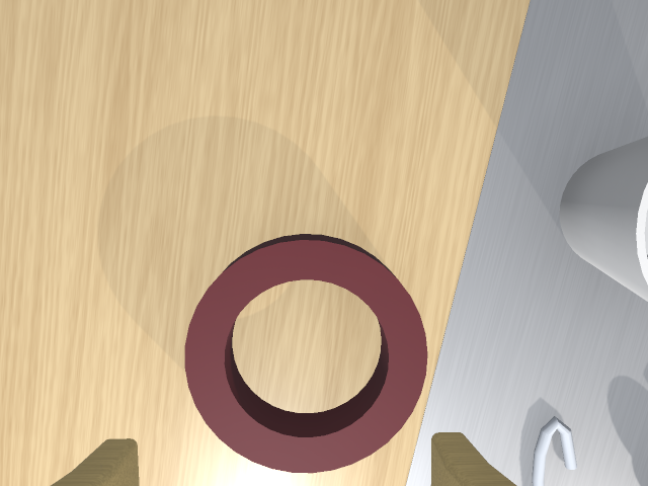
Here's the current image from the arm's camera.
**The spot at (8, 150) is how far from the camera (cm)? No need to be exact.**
Approximately 23cm.

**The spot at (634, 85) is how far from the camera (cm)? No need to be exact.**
Approximately 24cm.

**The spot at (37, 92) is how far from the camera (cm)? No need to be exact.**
Approximately 23cm.

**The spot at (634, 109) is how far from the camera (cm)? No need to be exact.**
Approximately 24cm.

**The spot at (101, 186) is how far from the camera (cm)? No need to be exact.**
Approximately 24cm.

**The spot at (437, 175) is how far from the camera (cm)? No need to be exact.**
Approximately 24cm.

